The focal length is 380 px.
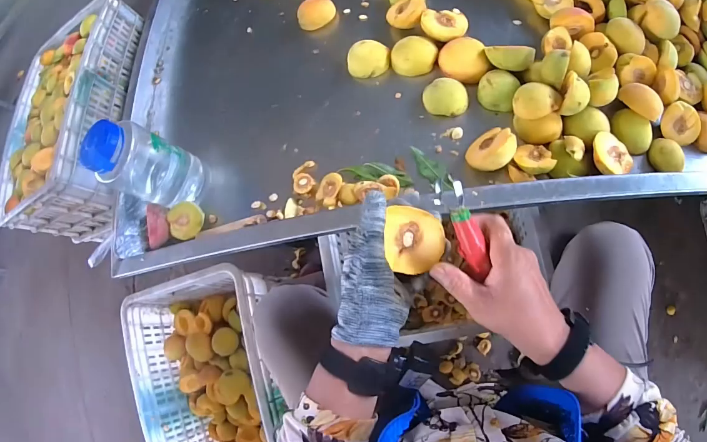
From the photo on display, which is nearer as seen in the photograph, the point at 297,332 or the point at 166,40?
the point at 297,332

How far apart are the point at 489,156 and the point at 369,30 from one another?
1.030ft

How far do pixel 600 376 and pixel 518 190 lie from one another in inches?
8.65

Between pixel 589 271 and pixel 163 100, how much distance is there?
75.5 cm

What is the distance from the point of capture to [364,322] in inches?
12.13

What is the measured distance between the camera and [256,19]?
0.641 meters

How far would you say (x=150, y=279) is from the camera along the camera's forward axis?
41.91 inches

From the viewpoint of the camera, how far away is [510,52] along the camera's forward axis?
1.430 feet

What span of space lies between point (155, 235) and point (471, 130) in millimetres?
472

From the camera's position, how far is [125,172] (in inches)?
21.37

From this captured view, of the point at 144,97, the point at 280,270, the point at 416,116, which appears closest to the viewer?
the point at 416,116

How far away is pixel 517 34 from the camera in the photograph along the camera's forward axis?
1.697 feet

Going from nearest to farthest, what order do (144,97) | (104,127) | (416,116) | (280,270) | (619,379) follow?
(619,379)
(104,127)
(416,116)
(144,97)
(280,270)

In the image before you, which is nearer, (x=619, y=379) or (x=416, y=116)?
(x=619, y=379)

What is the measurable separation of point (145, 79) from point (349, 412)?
27.37 inches

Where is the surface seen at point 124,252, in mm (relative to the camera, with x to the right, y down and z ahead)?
(-362, 32, 529)

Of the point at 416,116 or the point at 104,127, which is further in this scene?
the point at 416,116

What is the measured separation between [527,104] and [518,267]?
9.66 inches

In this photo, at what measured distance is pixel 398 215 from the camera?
0.342m

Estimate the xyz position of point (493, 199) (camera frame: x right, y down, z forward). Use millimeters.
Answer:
(153, -27, 403)

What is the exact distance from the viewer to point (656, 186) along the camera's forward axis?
35.4 centimetres

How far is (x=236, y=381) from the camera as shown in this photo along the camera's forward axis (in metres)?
0.756

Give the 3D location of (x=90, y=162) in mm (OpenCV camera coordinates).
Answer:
(-318, -86, 385)
